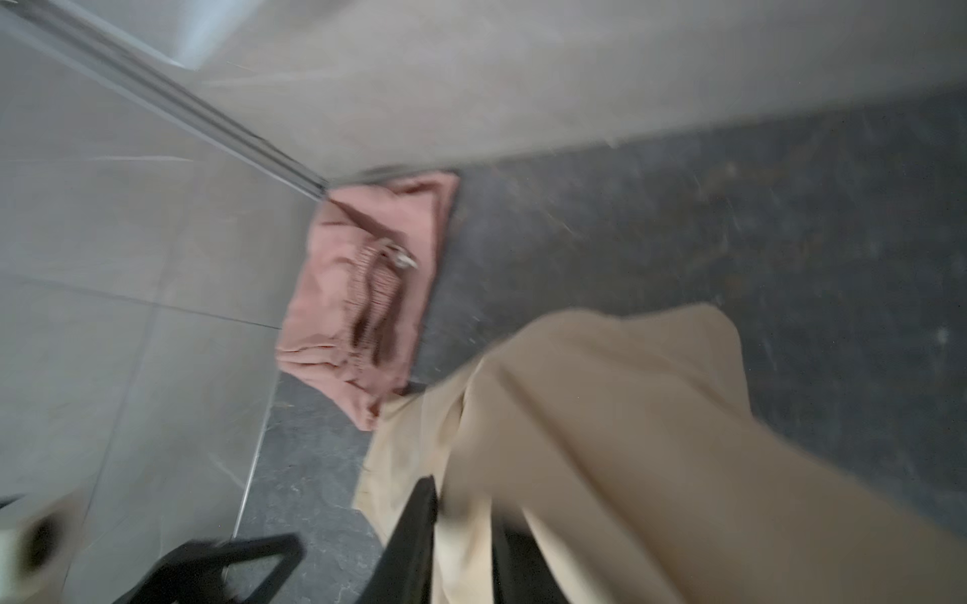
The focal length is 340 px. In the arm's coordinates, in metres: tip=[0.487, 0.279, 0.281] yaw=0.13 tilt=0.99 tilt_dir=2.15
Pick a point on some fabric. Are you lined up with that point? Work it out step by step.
Fabric: pixel (350, 325)
Spot straight below the gripper: (630, 461)
Offset right in the picture ≈ -0.325 m
Offset up in the picture ≈ 0.159 m
Picture right, in the arm's axes = (cos(yaw), sin(yaw)) = (cos(0.13), sin(0.13)) = (0.992, 0.130)
Picture up, in the arm's axes = (-sin(yaw), cos(yaw)) = (-0.130, 0.992)
Move = offset right × picture right + offset up × picture up = -0.325 × (0.992, 0.130) + 0.159 × (-0.130, 0.992) = (-0.343, 0.115) m
Goal = tip + move = (0.487, 0.279) + (-0.343, 0.115) = (0.144, 0.394) m
Distance to move = √((-0.343)² + 0.115²) = 0.362 m
Lined up (within 0.02 m)? 0.362 ≥ 0.02, so no
